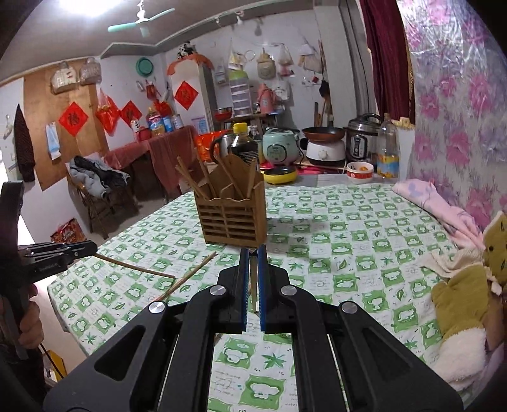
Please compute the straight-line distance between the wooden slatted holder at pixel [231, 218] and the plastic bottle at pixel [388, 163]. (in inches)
Approx. 26.6 in
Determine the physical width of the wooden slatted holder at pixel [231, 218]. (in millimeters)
Approx. 154 mm
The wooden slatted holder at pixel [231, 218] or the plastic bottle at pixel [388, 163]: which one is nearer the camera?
The wooden slatted holder
